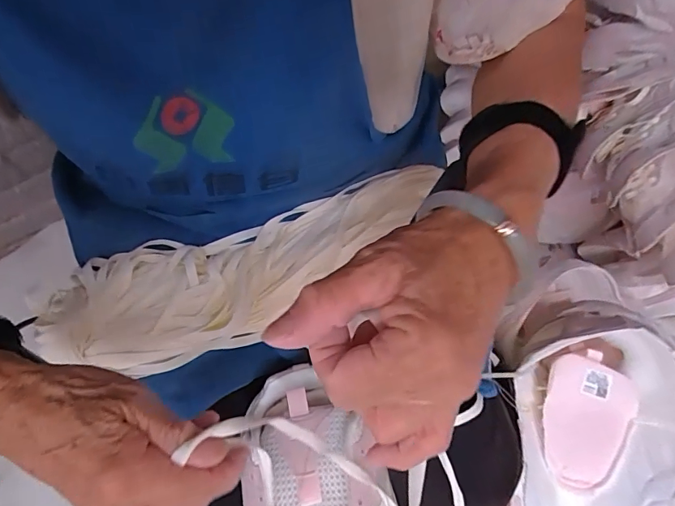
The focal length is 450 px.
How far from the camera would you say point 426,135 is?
45.5 cm

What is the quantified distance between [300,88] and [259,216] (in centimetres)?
13.7

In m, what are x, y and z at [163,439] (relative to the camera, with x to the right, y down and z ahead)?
(-0.089, 0.095, 0.227)

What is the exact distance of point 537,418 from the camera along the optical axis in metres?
0.450

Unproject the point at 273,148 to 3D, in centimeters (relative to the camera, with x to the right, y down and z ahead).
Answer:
(-4.6, -7.5, 32.4)

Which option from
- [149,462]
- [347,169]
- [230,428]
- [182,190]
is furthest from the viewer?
[347,169]

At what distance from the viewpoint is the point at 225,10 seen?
24.6 centimetres

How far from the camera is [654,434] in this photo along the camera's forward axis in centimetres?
43.4

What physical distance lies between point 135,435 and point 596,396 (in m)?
0.427

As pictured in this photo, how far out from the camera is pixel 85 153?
31.7 centimetres

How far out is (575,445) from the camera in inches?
17.30

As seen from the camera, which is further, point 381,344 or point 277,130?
point 277,130

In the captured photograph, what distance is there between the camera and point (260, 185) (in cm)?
34.5

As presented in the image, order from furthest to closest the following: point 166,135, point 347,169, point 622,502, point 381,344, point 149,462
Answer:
point 622,502, point 347,169, point 166,135, point 149,462, point 381,344

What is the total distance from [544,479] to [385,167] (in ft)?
1.080

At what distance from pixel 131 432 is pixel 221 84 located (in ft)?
0.672

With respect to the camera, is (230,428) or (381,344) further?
(230,428)

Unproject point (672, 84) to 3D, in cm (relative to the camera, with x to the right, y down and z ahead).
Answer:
(45.5, -22.9, 62.5)

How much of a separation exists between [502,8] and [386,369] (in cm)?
22.7

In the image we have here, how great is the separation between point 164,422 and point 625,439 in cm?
43.5

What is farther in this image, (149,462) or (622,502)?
(622,502)

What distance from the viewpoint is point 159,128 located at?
286 mm

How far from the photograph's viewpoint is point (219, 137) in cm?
30.9
